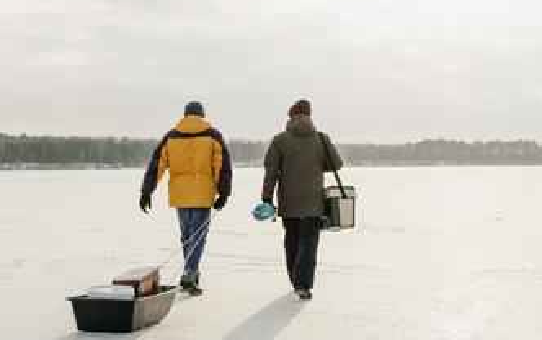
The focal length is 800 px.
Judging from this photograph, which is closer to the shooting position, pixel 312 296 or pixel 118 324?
pixel 118 324

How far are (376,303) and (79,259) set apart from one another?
4789 mm

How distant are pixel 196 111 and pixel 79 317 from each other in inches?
96.4

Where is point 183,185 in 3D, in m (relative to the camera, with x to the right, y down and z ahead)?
(-0.85, 0.15, 7.73)

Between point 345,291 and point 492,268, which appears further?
point 492,268

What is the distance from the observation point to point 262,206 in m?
7.82

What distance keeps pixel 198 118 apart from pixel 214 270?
290 centimetres

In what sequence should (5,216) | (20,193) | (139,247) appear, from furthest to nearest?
(20,193) > (5,216) > (139,247)

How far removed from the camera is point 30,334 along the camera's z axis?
6.11m

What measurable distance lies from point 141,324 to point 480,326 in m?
2.73

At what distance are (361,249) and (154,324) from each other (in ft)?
20.8

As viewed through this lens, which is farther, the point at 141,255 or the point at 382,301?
the point at 141,255

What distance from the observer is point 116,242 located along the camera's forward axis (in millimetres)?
13074

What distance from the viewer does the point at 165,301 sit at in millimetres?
6702

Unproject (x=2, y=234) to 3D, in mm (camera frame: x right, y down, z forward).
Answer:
(-4922, 1188, 14400)

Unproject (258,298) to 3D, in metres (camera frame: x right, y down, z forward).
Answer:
(-0.13, 1.27, 8.00)

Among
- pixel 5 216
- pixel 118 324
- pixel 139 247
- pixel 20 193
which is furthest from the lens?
pixel 20 193

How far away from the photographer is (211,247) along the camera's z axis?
41.8 ft

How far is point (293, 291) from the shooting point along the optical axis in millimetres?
8285

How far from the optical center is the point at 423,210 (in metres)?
23.3

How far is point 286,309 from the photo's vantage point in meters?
7.34

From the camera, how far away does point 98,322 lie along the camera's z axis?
6173 mm

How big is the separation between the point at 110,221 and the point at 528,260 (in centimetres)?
981
